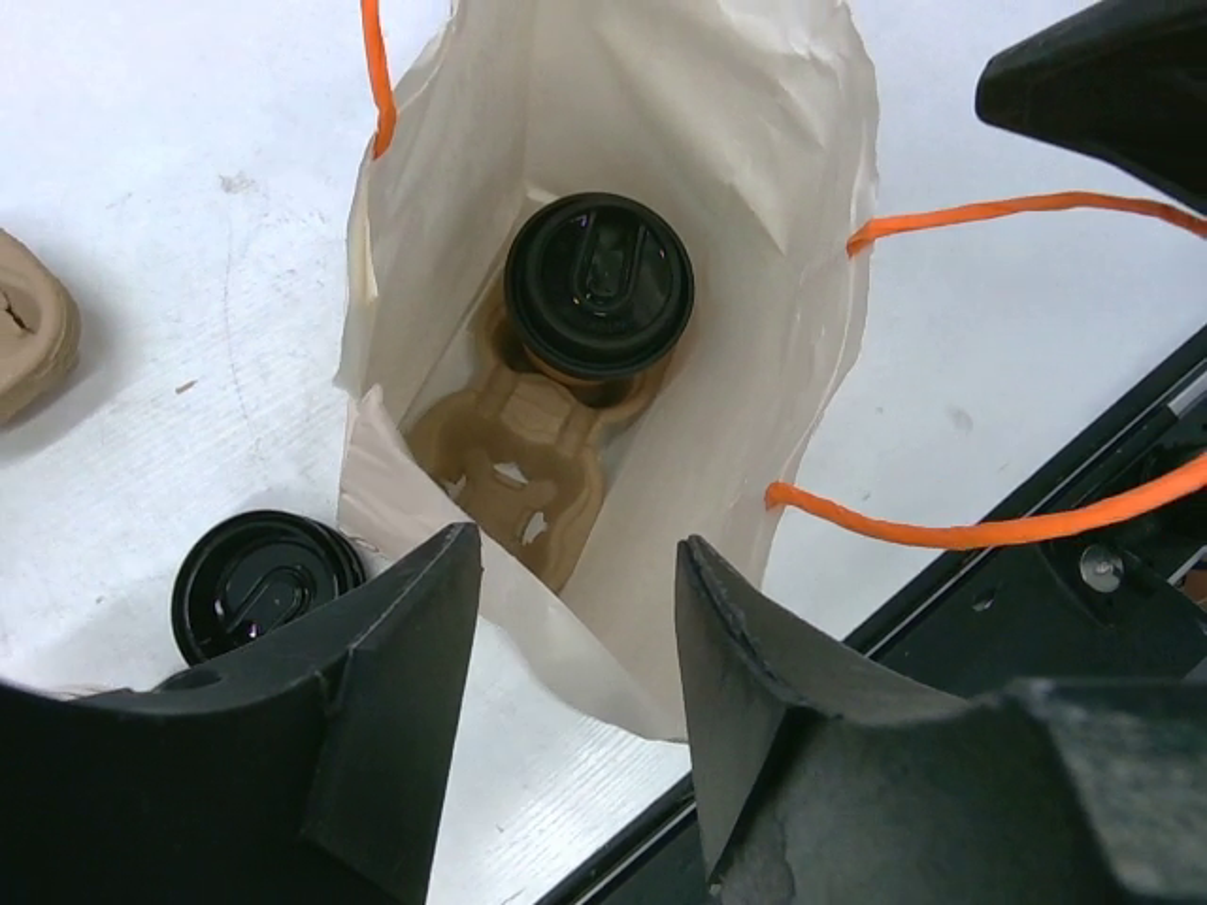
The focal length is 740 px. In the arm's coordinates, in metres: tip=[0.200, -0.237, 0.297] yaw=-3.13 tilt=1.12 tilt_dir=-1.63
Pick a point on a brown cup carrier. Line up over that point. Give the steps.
Brown cup carrier: pixel (40, 315)
Where the gripper would land: (523, 603)
Offset right in the picture ≈ -0.252 m
Offset up in the picture ≈ 0.135 m
Picture right, in the arm's axes = (cos(yaw), sin(yaw)) = (cos(-3.13), sin(-3.13)) = (-1.000, -0.012)
Picture up, in the arm's axes = (-sin(yaw), cos(yaw)) = (0.012, -1.000)
Move = offset right × picture right + offset up × picture up = -0.252 × (-1.000, -0.012) + 0.135 × (0.012, -1.000) = (0.254, -0.132) m
Target = tip + move = (0.200, -0.237) + (0.254, -0.132) = (0.454, -0.369) m
Distance to move = √(0.254² + (-0.132)²) = 0.286 m
Lined up to begin with (within 0.02 m)? 0.286 ≥ 0.02, so no
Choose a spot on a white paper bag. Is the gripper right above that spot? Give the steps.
White paper bag: pixel (713, 112)
Where the gripper would land: (523, 603)
Offset right in the picture ≈ 0.053 m
Offset up in the picture ≈ 0.163 m
Picture right, in the arm's axes = (cos(yaw), sin(yaw)) = (cos(-3.13), sin(-3.13)) = (-1.000, -0.012)
Picture up, in the arm's axes = (-sin(yaw), cos(yaw)) = (0.012, -1.000)
Move = offset right × picture right + offset up × picture up = 0.053 × (-1.000, -0.012) + 0.163 × (0.012, -1.000) = (-0.051, -0.164) m
Target = tip + move = (0.200, -0.237) + (-0.051, -0.164) = (0.149, -0.401) m
Distance to move = √((-0.051)² + (-0.164)²) = 0.172 m
Lined up (within 0.02 m)? 0.172 ≥ 0.02, so no
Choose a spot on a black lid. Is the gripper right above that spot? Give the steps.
Black lid: pixel (600, 287)
Where the gripper would land: (523, 603)
Offset right in the picture ≈ 0.025 m
Offset up in the picture ≈ 0.135 m
Picture right, in the arm's axes = (cos(yaw), sin(yaw)) = (cos(-3.13), sin(-3.13)) = (-1.000, -0.012)
Picture up, in the arm's axes = (-sin(yaw), cos(yaw)) = (0.012, -1.000)
Move = offset right × picture right + offset up × picture up = 0.025 × (-1.000, -0.012) + 0.135 × (0.012, -1.000) = (-0.023, -0.135) m
Target = tip + move = (0.200, -0.237) + (-0.023, -0.135) = (0.177, -0.372) m
Distance to move = √((-0.023)² + (-0.135)²) = 0.137 m
Lined up (within 0.02 m)? 0.137 ≥ 0.02, so no
